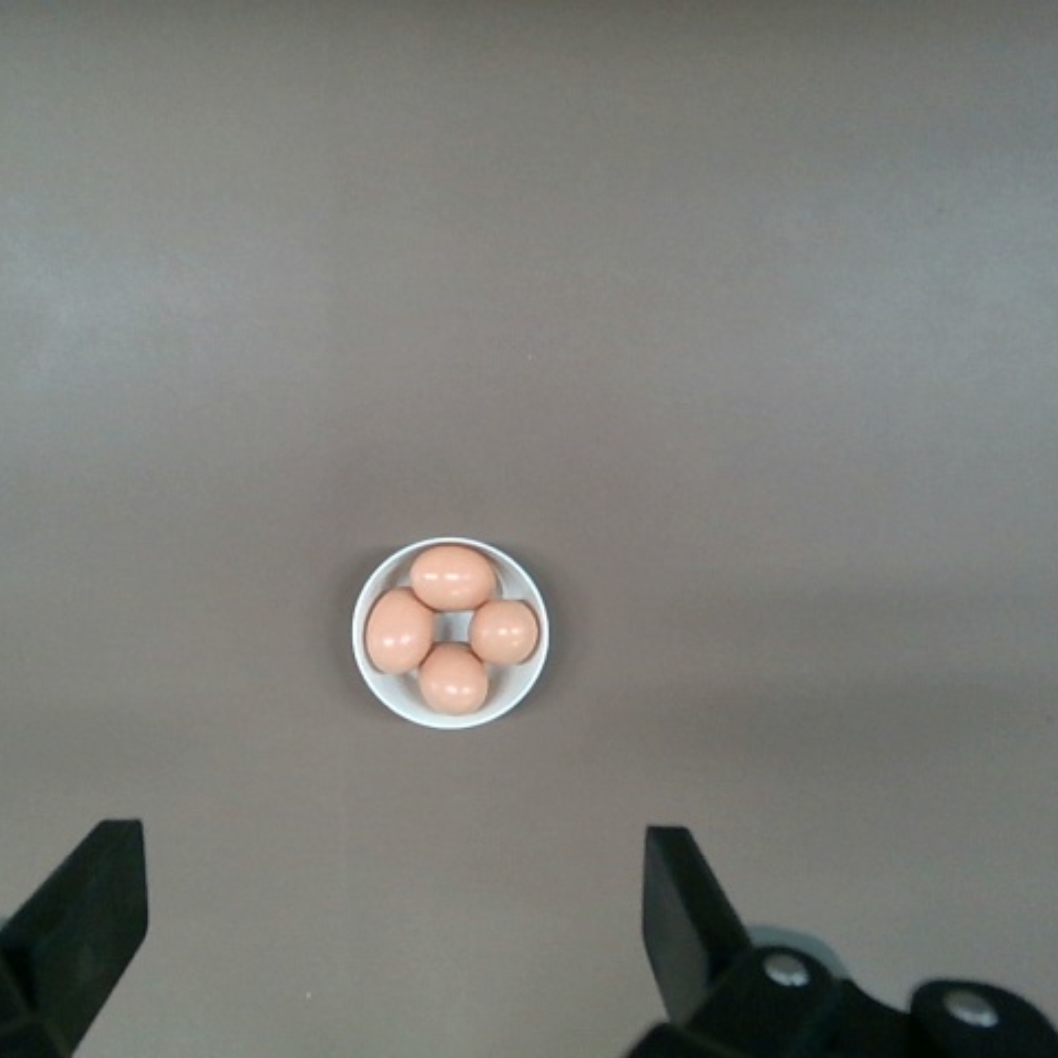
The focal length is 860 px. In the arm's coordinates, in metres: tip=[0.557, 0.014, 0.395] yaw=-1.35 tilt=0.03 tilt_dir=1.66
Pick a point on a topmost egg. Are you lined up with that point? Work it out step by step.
Topmost egg: pixel (455, 578)
Spot straight below the gripper: (453, 566)
Error right in the picture ≈ 0.002 m
Error up in the picture ≈ -0.007 m
Picture right, in the arm's axes = (cos(yaw), sin(yaw)) = (cos(-1.35), sin(-1.35)) = (0.219, -0.976)
Picture up, in the arm's axes = (-sin(yaw), cos(yaw)) = (0.976, 0.219)
Move = error right × picture right + error up × picture up = 0.002 × (0.219, -0.976) + (-0.007) × (0.976, 0.219) = (-0.006, -0.003) m
Target = tip + move = (0.557, 0.014) + (-0.006, -0.003) = (0.551, 0.011) m
Distance to move = √((-0.006)² + (-0.003)²) = 0.007 m
Lined up (within 0.02 m)? 0.007 < 0.02, so yes
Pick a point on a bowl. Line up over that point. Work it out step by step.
Bowl: pixel (512, 682)
Spot straight below the gripper: (453, 566)
Error right in the picture ≈ 0.036 m
Error up in the picture ≈ -0.076 m
Picture right, in the arm's axes = (cos(yaw), sin(yaw)) = (cos(-1.35), sin(-1.35)) = (0.219, -0.976)
Picture up, in the arm's axes = (-sin(yaw), cos(yaw)) = (0.976, 0.219)
Move = error right × picture right + error up × picture up = 0.036 × (0.219, -0.976) + (-0.076) × (0.976, 0.219) = (-0.066, -0.052) m
Target = tip + move = (0.557, 0.014) + (-0.066, -0.052) = (0.491, -0.038) m
Distance to move = √((-0.066)² + (-0.052)²) = 0.084 m
Lined up before moving (within 0.02 m)? 0.084 ≥ 0.02, so no
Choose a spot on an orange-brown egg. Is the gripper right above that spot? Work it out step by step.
Orange-brown egg: pixel (400, 622)
Spot straight below the gripper: (453, 566)
Error right in the picture ≈ -0.032 m
Error up in the picture ≈ -0.034 m
Picture right, in the arm's axes = (cos(yaw), sin(yaw)) = (cos(-1.35), sin(-1.35)) = (0.219, -0.976)
Picture up, in the arm's axes = (-sin(yaw), cos(yaw)) = (0.976, 0.219)
Move = error right × picture right + error up × picture up = -0.032 × (0.219, -0.976) + (-0.034) × (0.976, 0.219) = (-0.040, 0.024) m
Target = tip + move = (0.557, 0.014) + (-0.040, 0.024) = (0.517, 0.038) m
Distance to move = √((-0.040)² + 0.024²) = 0.047 m
Lined up (within 0.02 m)? 0.047 ≥ 0.02, so no
